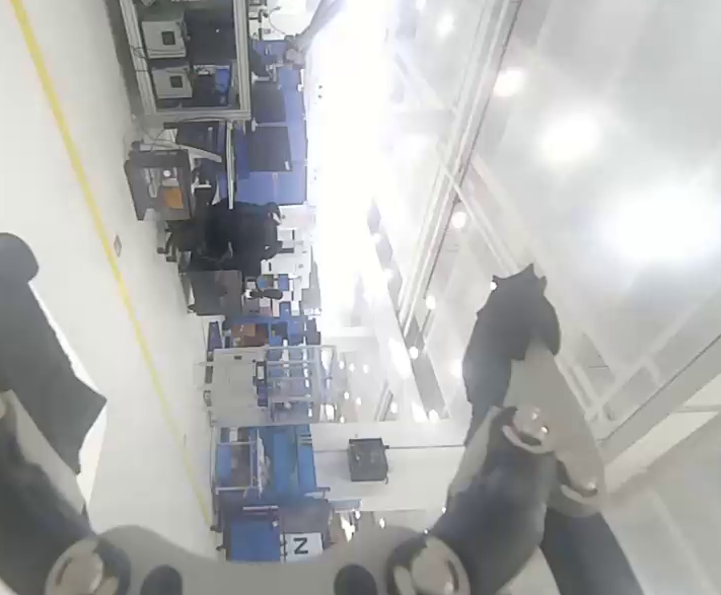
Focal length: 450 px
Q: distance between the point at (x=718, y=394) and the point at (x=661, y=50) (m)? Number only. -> 3.41
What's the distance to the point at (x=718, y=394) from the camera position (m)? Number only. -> 5.34
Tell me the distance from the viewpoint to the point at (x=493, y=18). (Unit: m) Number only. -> 6.20
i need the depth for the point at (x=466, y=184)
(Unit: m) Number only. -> 7.60
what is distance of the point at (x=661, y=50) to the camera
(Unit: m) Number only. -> 4.88
